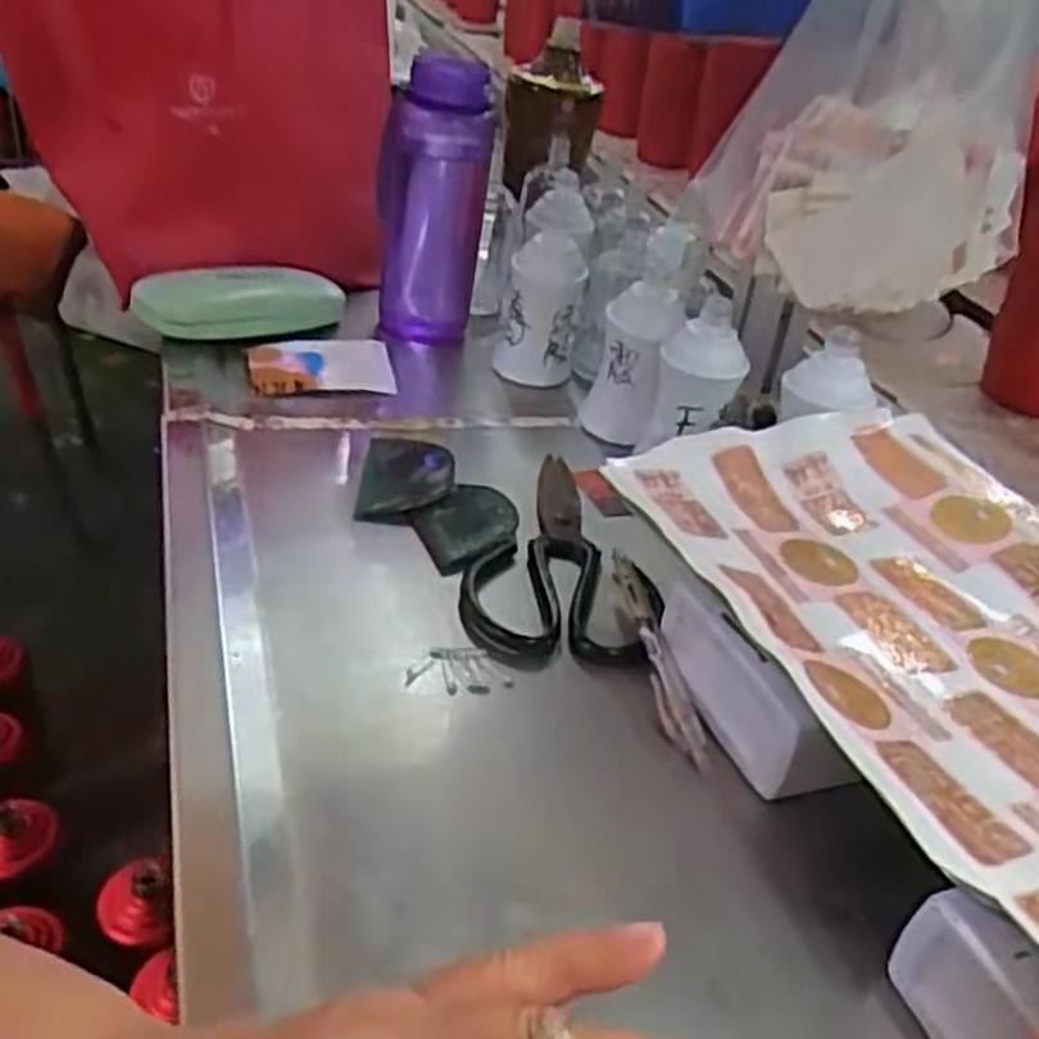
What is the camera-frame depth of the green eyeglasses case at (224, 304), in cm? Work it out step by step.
Opposite edges: (129, 309), (345, 297)
True span across the line of sight ≈ 15.5 cm
Span in pixels = √((345 - 129)² + (309 - 297)²) = 216 px
Focal length ≈ 1010 px
Distance = focal length · true span / span in pixels = 1010 · 15.5 / 216 = 72.5 cm
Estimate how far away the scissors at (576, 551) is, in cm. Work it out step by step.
Opposite edges: (550, 454), (550, 657)
True span across the line of sight ≈ 11.5 cm
Span in pixels = 657 - 454 = 203 px
Distance = focal length · true span / span in pixels = 1010 · 11.5 / 203 = 57.2 cm
